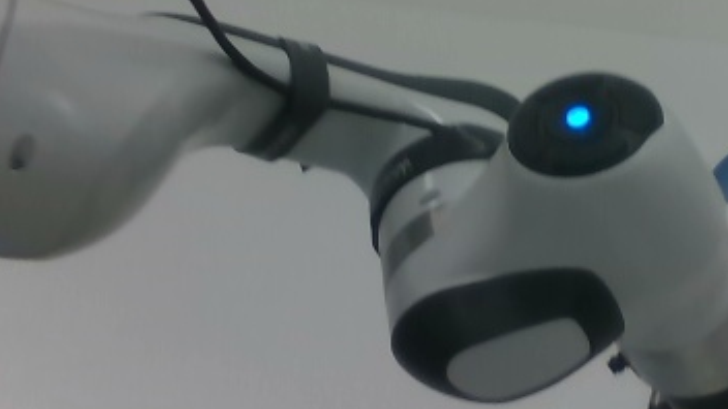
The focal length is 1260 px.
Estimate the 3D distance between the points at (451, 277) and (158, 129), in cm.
15.4
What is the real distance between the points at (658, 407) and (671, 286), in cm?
20.3
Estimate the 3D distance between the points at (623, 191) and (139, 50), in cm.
21.6
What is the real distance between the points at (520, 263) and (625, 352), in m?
0.11
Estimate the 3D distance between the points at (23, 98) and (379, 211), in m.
0.22
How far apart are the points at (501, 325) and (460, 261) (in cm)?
3.5
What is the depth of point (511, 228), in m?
0.57
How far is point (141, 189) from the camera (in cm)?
51.9
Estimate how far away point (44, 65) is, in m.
0.48
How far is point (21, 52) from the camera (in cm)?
48.0
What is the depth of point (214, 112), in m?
0.59
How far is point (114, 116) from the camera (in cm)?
49.7
